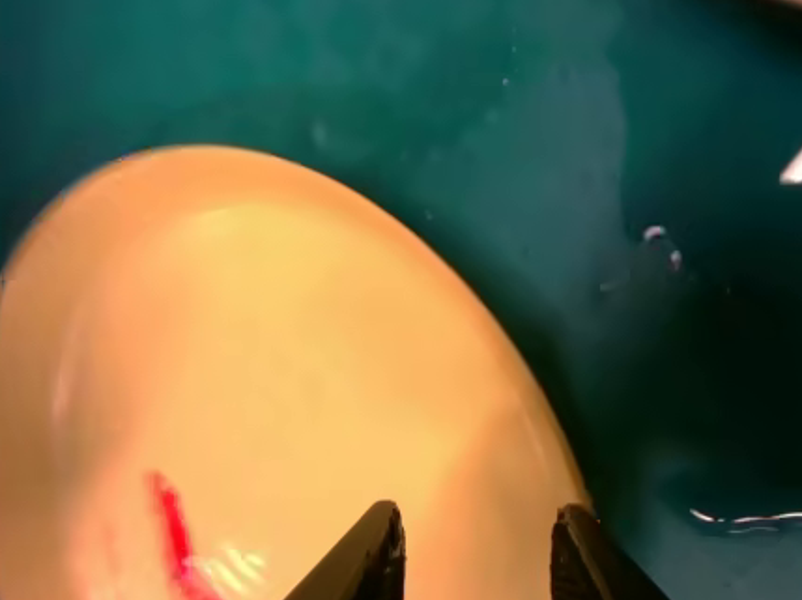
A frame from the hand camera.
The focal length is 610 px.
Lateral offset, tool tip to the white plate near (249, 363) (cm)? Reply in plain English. 5.8 cm to the left, more or less.
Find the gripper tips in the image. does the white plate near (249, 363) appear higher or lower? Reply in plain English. The white plate near (249, 363) is higher in the image.
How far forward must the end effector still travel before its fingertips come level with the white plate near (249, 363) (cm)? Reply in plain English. 6.3 cm ahead.
